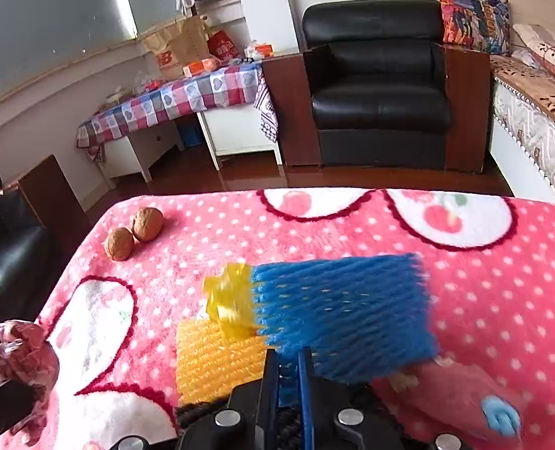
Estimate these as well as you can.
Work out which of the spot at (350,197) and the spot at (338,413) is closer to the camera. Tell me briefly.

The spot at (338,413) is nearer the lens.

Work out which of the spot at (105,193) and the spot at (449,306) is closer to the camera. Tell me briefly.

The spot at (449,306) is nearer the lens.

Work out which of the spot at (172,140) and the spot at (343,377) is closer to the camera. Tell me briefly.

The spot at (343,377) is nearer the lens.

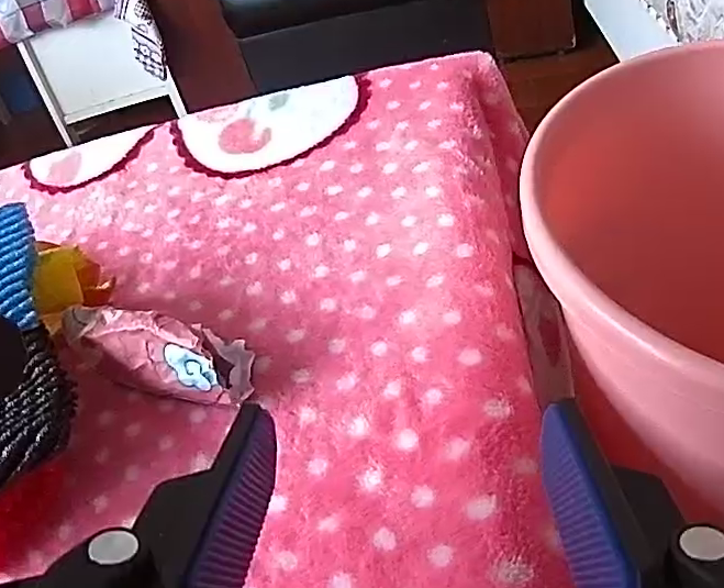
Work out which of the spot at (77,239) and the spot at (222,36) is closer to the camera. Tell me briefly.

The spot at (77,239) is nearer the lens.

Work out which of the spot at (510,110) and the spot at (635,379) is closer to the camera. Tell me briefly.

The spot at (635,379) is nearer the lens.

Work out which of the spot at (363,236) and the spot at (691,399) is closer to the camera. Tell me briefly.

The spot at (691,399) is nearer the lens.

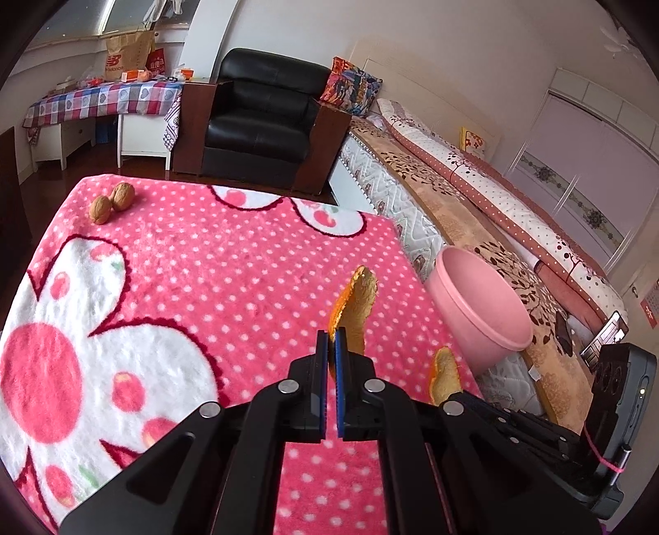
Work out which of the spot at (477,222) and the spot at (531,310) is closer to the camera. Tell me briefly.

The spot at (531,310) is nearer the lens.

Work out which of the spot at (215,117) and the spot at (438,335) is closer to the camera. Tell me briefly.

The spot at (438,335) is nearer the lens.

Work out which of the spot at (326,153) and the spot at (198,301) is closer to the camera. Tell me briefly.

The spot at (198,301) is nearer the lens.

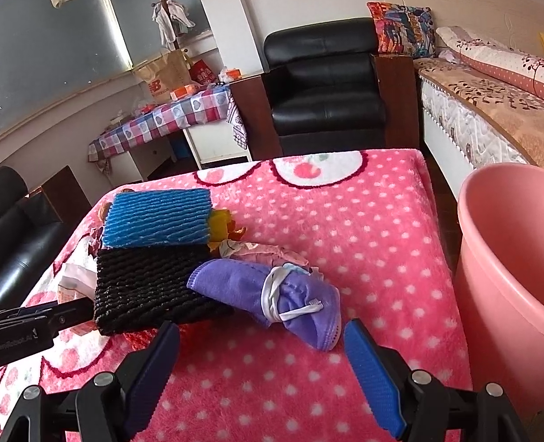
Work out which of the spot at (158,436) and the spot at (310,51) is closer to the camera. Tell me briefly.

The spot at (158,436) is nearer the lens.

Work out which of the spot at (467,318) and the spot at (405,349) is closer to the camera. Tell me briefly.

The spot at (405,349) is nearer the lens.

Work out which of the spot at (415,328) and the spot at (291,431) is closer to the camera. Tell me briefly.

The spot at (291,431) is nearer the lens.

